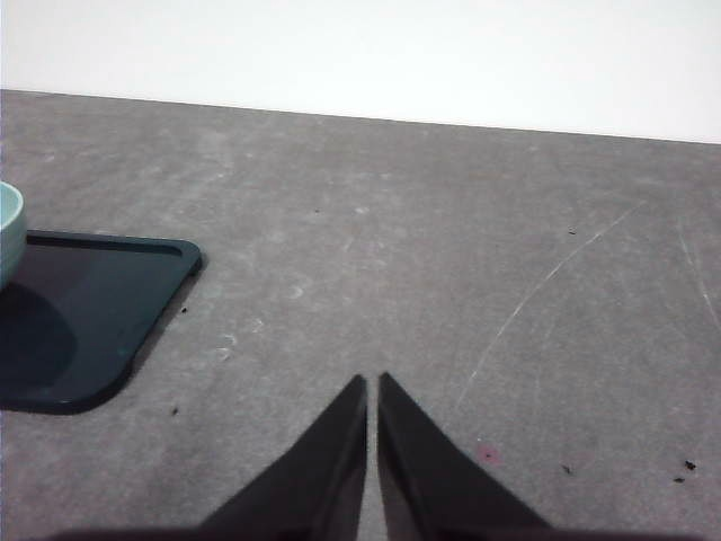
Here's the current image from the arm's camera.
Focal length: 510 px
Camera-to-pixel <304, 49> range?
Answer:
65.2 centimetres from the camera.
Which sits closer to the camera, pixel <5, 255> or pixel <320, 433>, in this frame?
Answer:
Pixel <320, 433> is closer.
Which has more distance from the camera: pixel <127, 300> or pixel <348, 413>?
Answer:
It's pixel <127, 300>.
